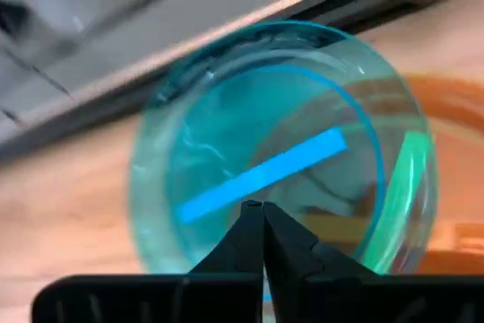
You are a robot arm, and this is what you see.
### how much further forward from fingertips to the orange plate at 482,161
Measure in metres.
That'd be 0.030 m.

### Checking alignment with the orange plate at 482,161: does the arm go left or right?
Looks like right.

